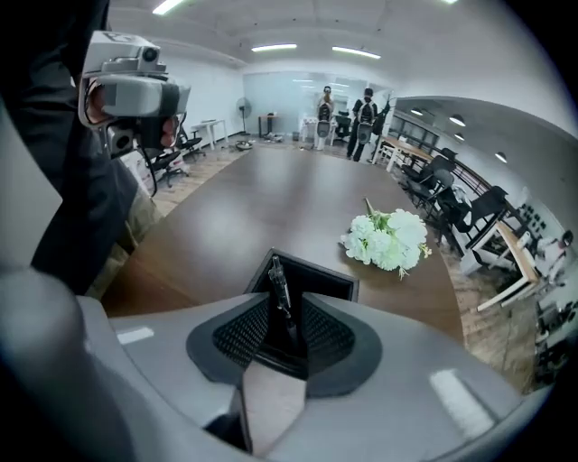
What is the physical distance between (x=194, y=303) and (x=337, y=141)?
6.50 metres

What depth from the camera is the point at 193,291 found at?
0.825ft

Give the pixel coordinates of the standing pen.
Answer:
(280, 287)

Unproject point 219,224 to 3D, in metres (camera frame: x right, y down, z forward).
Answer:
(-0.200, -0.011, 0.387)

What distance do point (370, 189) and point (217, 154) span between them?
4245mm

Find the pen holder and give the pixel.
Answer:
(319, 276)

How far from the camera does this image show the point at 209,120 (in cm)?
352.6

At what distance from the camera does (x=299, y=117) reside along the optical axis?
4.24m

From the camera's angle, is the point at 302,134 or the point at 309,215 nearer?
the point at 309,215

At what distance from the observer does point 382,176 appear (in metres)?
0.70

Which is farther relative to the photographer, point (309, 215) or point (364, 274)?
point (309, 215)

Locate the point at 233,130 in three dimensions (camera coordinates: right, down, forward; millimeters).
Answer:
(-2189, -4035, 4737)

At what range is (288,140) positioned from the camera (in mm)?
4538

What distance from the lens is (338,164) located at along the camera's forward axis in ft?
2.43

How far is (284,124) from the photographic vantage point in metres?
4.51

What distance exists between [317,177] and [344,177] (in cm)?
15.1

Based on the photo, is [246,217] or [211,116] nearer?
[246,217]

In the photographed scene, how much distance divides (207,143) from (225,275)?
5.54 metres

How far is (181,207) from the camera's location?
0.43 meters
